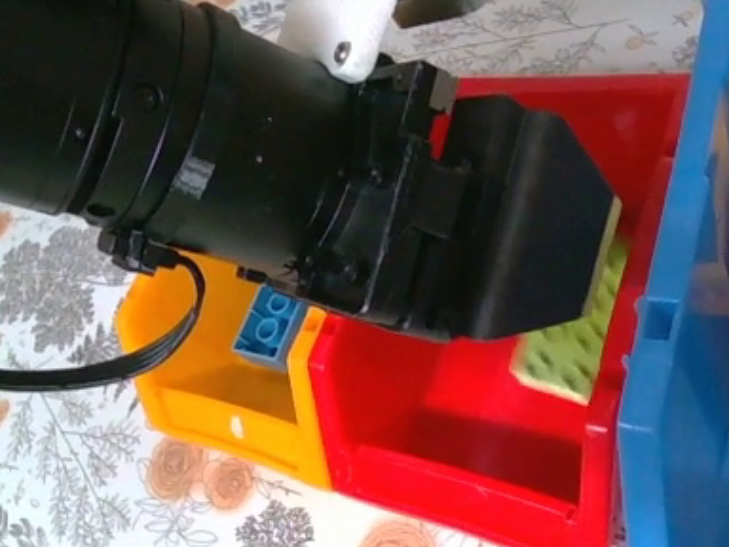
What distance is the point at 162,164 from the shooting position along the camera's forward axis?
161 mm

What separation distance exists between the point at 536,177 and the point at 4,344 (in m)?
0.47

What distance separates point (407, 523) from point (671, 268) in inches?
6.93

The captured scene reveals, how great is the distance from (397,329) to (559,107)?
6.51 inches

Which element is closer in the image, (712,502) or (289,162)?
(289,162)

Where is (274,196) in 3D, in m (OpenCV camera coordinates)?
(-0.021, -0.018, 0.176)

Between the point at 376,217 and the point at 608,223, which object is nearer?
the point at 376,217

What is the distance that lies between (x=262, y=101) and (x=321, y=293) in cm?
4.7

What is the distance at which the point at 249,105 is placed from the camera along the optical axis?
168mm

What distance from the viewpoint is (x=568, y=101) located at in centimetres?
29.9

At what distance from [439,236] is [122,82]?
0.247ft

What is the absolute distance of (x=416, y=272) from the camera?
0.17m

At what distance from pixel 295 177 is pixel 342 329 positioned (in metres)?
0.12

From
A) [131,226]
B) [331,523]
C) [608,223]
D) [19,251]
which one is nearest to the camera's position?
[131,226]

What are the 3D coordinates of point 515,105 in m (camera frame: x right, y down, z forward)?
(0.037, -0.041, 0.185)

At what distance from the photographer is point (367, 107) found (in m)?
0.18

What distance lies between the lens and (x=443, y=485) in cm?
27.3

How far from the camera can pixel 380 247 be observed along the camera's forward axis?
0.547ft

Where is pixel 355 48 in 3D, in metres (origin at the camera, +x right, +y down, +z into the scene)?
(-0.002, -0.054, 0.184)

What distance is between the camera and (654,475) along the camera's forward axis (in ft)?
0.62

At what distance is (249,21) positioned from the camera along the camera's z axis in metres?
0.59

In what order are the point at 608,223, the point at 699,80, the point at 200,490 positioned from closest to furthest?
the point at 608,223
the point at 699,80
the point at 200,490

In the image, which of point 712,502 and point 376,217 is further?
point 712,502
